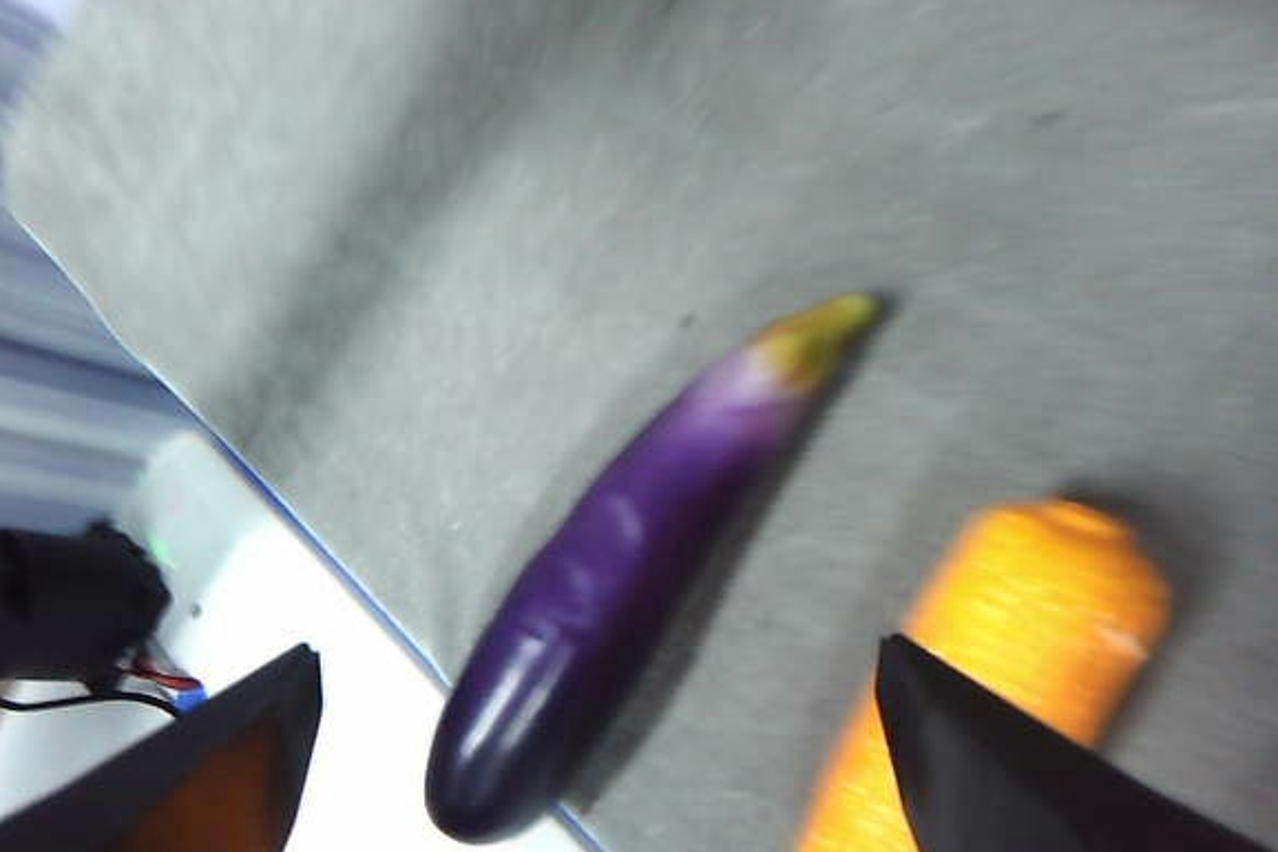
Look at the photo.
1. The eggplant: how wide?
~0.041 m
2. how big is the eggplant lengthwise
~0.181 m
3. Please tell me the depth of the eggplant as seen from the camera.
~0.286 m
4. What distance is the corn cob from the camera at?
~0.225 m
